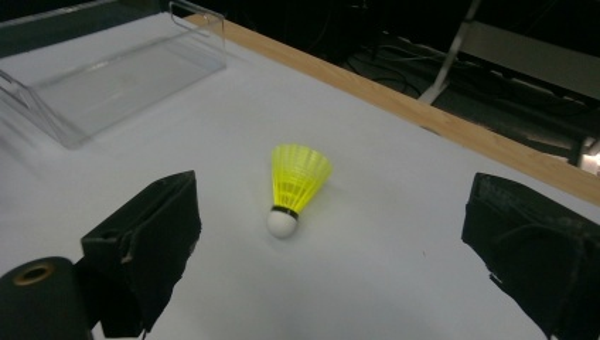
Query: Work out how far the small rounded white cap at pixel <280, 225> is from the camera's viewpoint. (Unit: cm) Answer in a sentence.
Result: The camera is separated from the small rounded white cap at pixel <280, 225> by 27.3cm.
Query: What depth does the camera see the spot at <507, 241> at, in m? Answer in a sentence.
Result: The range from the camera to the spot at <507, 241> is 0.073m.
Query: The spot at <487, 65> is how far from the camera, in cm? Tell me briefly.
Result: Measured from the camera, the spot at <487, 65> is 181.8cm away.
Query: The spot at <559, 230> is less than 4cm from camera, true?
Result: No.
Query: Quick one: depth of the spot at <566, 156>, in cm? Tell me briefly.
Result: The spot at <566, 156> appears at a camera distance of 139.0cm.
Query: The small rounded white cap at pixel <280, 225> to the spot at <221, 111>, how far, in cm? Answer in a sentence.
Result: distance from the small rounded white cap at pixel <280, 225> to the spot at <221, 111> is roughly 20.4cm
